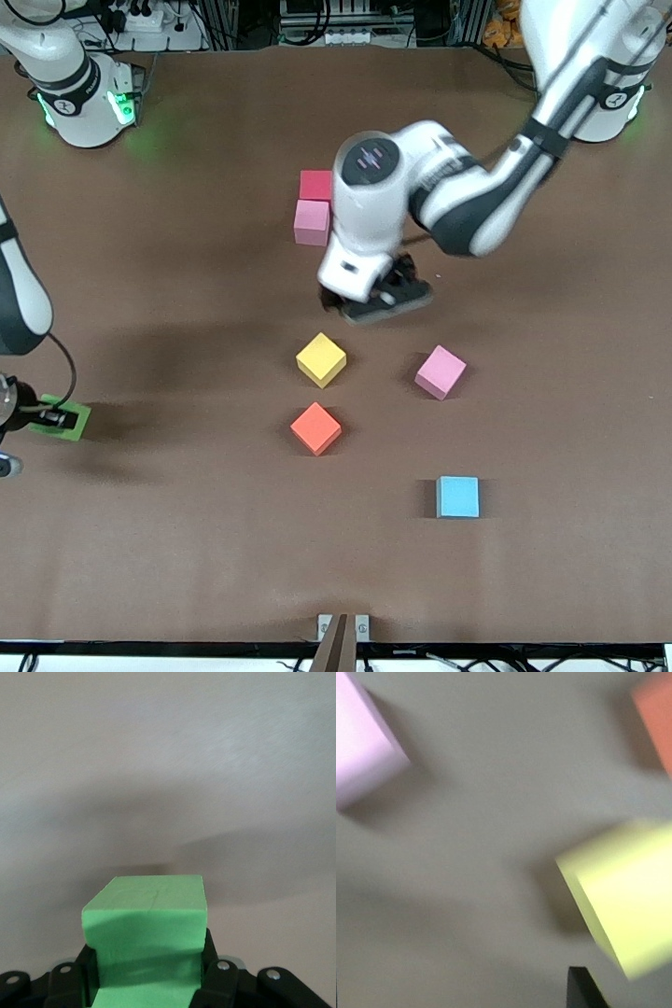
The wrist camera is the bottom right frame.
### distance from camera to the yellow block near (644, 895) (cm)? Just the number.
21.8

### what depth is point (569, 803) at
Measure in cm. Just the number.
27.5

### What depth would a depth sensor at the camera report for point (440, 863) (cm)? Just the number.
27.2

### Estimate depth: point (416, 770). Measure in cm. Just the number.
26.6

